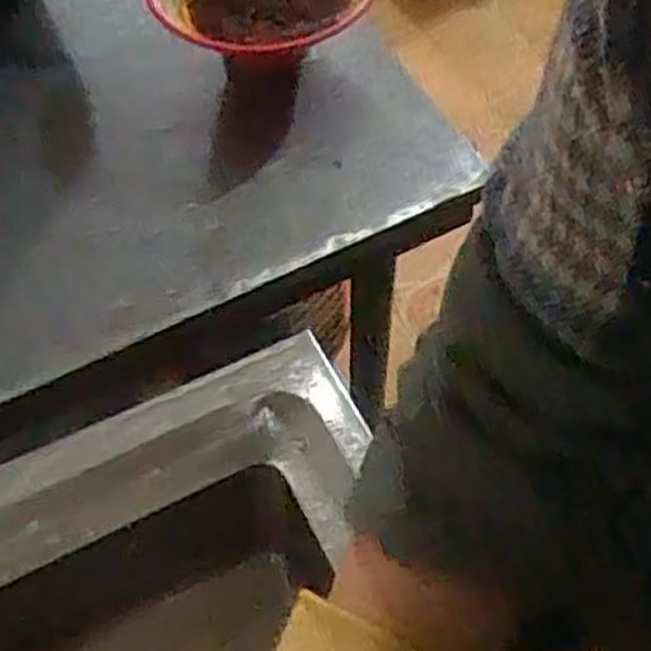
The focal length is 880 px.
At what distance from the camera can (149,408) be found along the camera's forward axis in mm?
634

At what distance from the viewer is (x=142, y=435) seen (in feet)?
2.056

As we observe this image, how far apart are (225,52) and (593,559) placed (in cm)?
53.4

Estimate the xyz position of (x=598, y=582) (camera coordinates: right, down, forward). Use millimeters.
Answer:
(111, 104, 367)

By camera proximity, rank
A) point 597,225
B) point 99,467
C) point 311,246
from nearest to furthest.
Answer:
point 597,225 → point 99,467 → point 311,246

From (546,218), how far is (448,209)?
0.436 m

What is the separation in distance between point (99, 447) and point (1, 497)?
0.071 metres

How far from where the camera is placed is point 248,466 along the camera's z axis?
62.6 centimetres

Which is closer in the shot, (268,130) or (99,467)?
(99,467)

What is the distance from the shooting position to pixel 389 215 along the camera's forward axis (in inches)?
27.42

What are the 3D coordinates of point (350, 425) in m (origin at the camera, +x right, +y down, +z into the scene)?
(0.018, 0.070, 0.631)

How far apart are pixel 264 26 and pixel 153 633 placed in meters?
0.558

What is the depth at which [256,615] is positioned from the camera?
77.3 cm

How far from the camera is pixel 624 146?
23.7 cm

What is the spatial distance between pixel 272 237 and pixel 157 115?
273mm

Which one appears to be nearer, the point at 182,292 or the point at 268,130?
the point at 182,292

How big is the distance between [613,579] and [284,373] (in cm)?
32.9

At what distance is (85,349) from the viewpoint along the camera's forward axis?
0.642m

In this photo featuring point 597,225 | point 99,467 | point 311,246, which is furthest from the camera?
point 311,246

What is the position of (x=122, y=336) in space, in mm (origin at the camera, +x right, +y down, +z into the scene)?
(-149, 8, 649)

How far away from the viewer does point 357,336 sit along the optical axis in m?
0.873

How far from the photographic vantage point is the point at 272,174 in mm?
720

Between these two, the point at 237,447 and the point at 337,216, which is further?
the point at 337,216
